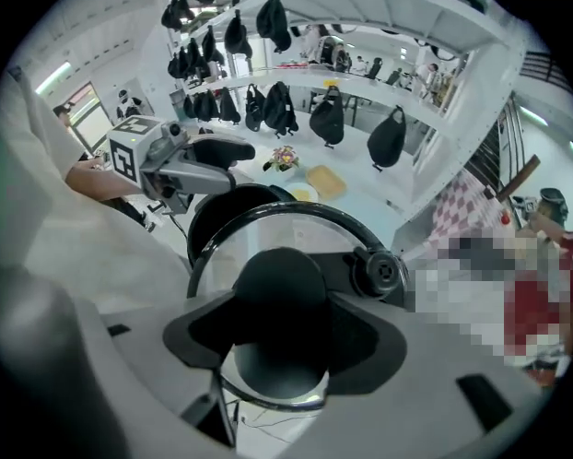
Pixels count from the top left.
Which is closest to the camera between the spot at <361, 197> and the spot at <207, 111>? the spot at <361, 197>
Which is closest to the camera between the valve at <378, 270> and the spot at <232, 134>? the valve at <378, 270>
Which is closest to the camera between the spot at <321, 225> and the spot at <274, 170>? the spot at <321, 225>
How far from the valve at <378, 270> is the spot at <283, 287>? approx. 8.5 cm
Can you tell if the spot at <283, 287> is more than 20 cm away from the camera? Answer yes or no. no
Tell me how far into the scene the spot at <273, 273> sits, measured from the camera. approx. 9.7 cm
